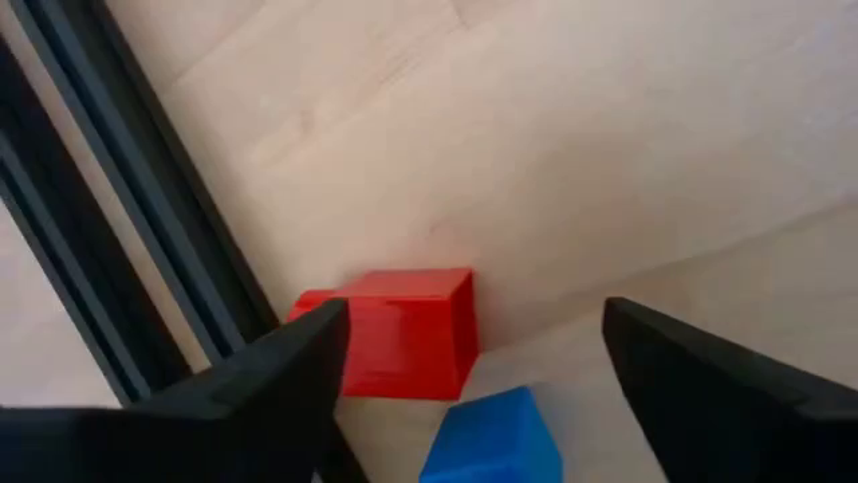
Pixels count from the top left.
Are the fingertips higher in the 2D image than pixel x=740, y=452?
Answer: Yes.
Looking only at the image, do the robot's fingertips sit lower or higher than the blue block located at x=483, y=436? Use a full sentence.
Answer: In the image, the robot's fingertips appear higher than the blue block located at x=483, y=436.
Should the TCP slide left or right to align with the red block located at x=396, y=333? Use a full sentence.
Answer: With respect to the fingers, the red block located at x=396, y=333 is located on the left.
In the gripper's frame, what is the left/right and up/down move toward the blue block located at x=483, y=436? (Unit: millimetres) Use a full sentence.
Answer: The sideways and vertical offset from the gripper's axis to the blue block located at x=483, y=436 is 5 mm right and 42 mm down.
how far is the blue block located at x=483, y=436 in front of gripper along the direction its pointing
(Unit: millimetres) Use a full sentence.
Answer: Ignoring sideways offset, the blue block located at x=483, y=436 is ahead of the fingertips along the approach axis by 5 mm.
